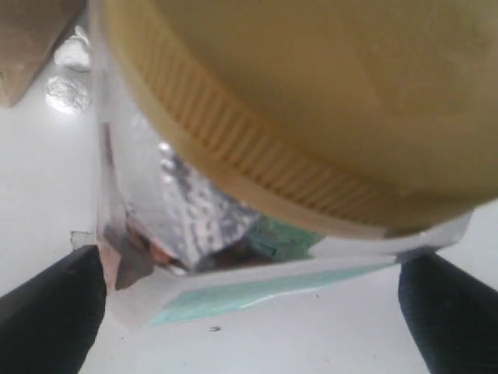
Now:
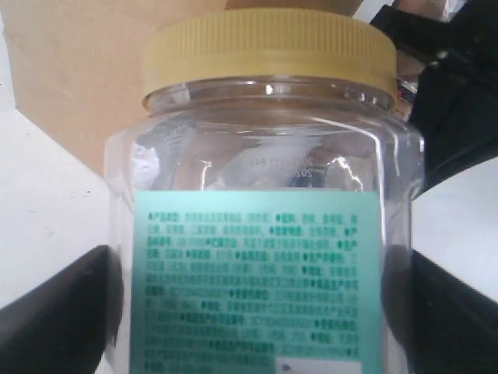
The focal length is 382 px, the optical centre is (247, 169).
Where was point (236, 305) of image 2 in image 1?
moved
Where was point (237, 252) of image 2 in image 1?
moved
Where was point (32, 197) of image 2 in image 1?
out of view
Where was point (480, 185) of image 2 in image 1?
out of view
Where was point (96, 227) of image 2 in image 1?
out of view
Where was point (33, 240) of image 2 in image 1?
out of view
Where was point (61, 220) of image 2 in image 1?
out of view
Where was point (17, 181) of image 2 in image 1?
out of view
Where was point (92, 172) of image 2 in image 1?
out of view
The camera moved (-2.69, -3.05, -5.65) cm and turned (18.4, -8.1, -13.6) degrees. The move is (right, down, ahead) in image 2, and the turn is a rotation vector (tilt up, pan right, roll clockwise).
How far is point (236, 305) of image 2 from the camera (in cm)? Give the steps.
Same point in image 1: it moved, so can't triangulate
Estimated depth ~ 6.0 cm
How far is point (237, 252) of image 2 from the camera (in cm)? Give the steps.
Same point in image 1: it moved, so can't triangulate
Estimated depth ~ 6.2 cm
